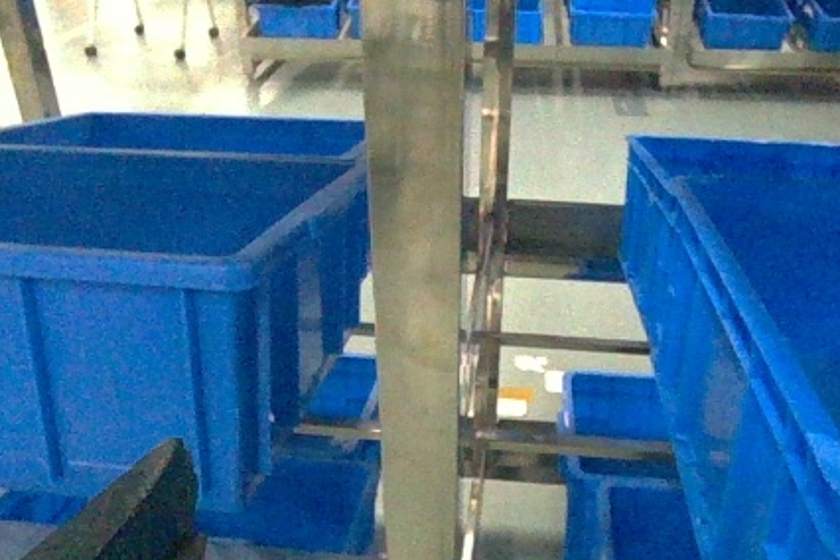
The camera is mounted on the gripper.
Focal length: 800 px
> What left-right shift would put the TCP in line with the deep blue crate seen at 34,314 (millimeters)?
257 mm left
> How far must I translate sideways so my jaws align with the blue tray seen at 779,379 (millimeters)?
131 mm right
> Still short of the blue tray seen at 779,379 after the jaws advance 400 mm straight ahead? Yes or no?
No
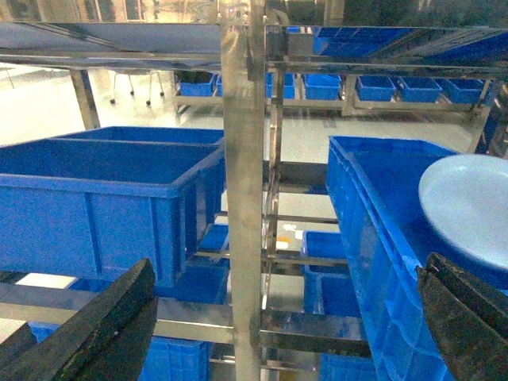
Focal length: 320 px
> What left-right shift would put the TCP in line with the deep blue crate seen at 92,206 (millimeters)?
252 mm left
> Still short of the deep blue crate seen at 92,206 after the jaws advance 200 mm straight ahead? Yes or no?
Yes
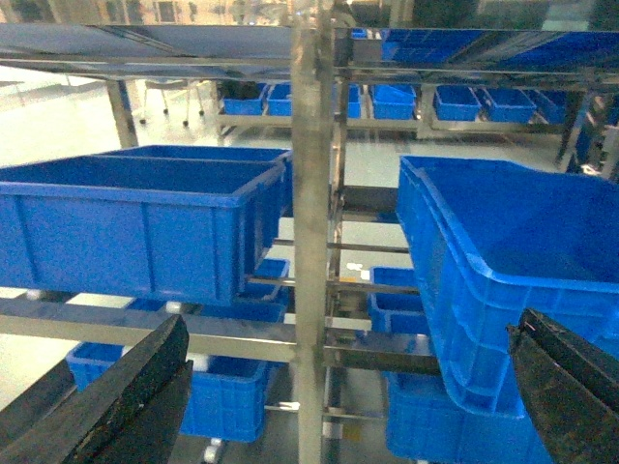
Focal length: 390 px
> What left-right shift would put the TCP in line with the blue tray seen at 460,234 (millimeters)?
148 mm right
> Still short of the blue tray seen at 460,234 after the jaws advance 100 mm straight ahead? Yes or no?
Yes
